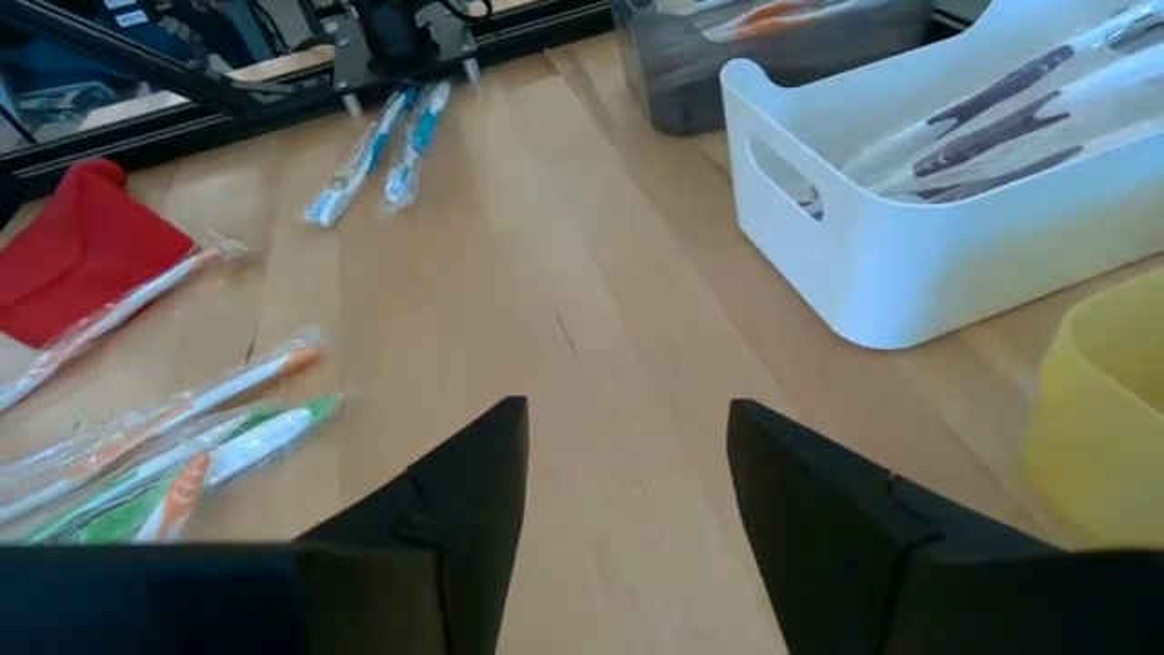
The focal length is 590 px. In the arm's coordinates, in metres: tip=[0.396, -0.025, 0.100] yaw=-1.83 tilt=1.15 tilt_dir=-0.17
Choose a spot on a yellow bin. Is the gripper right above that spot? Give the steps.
Yellow bin: pixel (1097, 421)
Going straight down, the gripper lands at: (680, 631)
Error right in the picture ≈ 0.121 m
Error up in the picture ≈ 0.031 m
Picture right, in the arm's axes = (cos(yaw), sin(yaw)) = (cos(-1.83), sin(-1.83)) = (-0.256, -0.967)
Picture up, in the arm's axes = (-sin(yaw), cos(yaw)) = (0.967, -0.256)
Move = error right * picture right + error up * picture up = 0.121 * (-0.256, -0.967) + 0.031 * (0.967, -0.256) = (-0.001, -0.125) m
New position = tip + move = (0.396, -0.025) + (-0.001, -0.125) = (0.395, -0.150) m
Length of the move = sqrt((-0.001)^2 + (-0.125)^2) = 0.125 m
Lined up (within 0.02 m)? 0.125 >= 0.02, so no
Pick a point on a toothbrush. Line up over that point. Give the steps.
Toothbrush: pixel (337, 197)
Going straight down, the gripper lands at: (680, 631)
Error right in the picture ≈ -0.195 m
Error up in the picture ≈ 0.275 m
Picture right, in the arm's axes = (cos(yaw), sin(yaw)) = (cos(-1.83), sin(-1.83)) = (-0.256, -0.967)
Picture up, in the arm's axes = (-sin(yaw), cos(yaw)) = (0.967, -0.256)
Move = error right * picture right + error up * picture up = -0.195 * (-0.256, -0.967) + 0.275 * (0.967, -0.256) = (0.316, 0.118) m
New position = tip + move = (0.396, -0.025) + (0.316, 0.118) = (0.712, 0.093) m
Length of the move = sqrt(0.316^2 + 0.118^2) = 0.337 m
Already lined up (within 0.02 m)? 0.337 >= 0.02, so no
